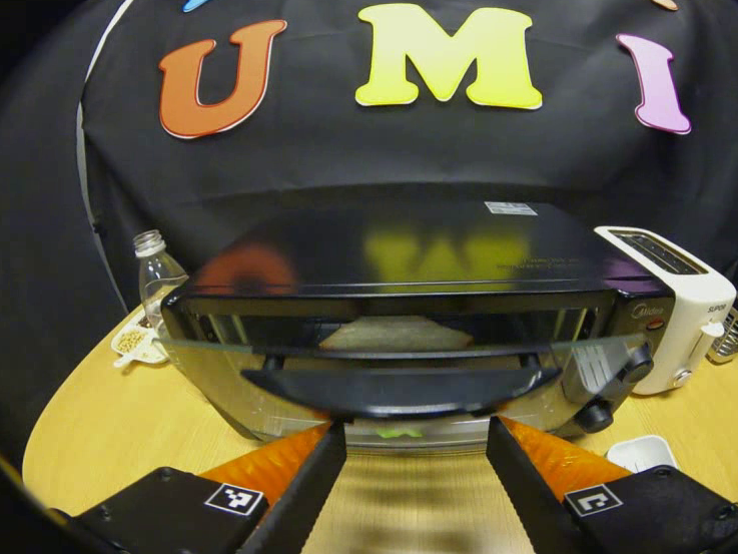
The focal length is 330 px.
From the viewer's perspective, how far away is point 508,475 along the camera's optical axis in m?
0.10

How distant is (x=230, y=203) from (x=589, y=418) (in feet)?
2.11

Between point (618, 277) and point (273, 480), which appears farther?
point (618, 277)

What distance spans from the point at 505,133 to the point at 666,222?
433mm

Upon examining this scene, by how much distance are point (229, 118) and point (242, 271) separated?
1.611 feet

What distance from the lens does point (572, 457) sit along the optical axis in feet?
0.27

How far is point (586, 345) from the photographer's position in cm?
10.0

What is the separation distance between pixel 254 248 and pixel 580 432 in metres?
0.31

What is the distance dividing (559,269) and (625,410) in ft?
0.76

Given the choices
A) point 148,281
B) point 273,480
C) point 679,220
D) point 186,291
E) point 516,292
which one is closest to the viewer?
point 273,480

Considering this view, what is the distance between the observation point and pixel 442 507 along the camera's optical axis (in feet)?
0.60

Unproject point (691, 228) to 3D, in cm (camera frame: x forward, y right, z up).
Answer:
(43.9, 72.3, 14.2)

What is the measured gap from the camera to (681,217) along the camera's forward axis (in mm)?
439

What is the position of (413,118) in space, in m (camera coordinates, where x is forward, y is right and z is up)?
(0.474, 0.063, 0.303)

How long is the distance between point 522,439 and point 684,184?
74.9 centimetres

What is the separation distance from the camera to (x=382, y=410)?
0.11 meters

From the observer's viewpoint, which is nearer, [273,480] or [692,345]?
[273,480]

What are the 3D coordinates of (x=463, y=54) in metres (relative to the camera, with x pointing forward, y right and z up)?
(0.413, 0.140, 0.448)

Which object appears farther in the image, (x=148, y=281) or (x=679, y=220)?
(x=679, y=220)

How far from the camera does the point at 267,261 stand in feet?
0.66

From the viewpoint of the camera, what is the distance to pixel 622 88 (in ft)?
1.22

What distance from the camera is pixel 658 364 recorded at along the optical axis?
0.20 metres

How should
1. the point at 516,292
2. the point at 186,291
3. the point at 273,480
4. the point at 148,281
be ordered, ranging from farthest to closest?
the point at 148,281 → the point at 186,291 → the point at 516,292 → the point at 273,480
